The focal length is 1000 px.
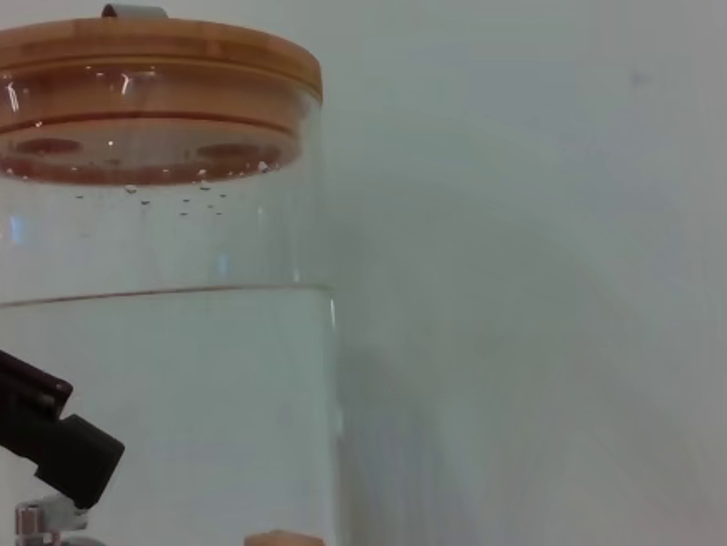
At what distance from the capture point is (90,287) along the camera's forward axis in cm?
35.4

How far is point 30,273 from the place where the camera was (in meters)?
0.358

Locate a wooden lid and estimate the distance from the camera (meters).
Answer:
(127,60), 0.352 meters

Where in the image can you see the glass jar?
(148, 395)

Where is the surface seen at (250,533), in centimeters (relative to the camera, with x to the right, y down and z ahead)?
(-4.0, 9.3, 35.7)

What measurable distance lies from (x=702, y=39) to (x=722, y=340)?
0.125 m

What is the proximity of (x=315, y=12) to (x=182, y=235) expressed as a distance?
0.688 feet

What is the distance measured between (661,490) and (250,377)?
0.617ft

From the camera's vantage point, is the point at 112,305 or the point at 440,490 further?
the point at 440,490

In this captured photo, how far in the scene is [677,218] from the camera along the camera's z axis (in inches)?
16.73

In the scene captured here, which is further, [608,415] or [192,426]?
[608,415]

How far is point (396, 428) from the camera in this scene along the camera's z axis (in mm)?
501

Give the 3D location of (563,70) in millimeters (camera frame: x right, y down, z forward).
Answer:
(89, -90, 454)

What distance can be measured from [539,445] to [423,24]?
209 mm

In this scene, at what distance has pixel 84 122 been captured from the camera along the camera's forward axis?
1.175ft

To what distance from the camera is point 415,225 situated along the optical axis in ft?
1.620

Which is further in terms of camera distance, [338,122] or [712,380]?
[338,122]

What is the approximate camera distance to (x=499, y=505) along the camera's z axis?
0.470 m

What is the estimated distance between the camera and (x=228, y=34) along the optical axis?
36.0 centimetres
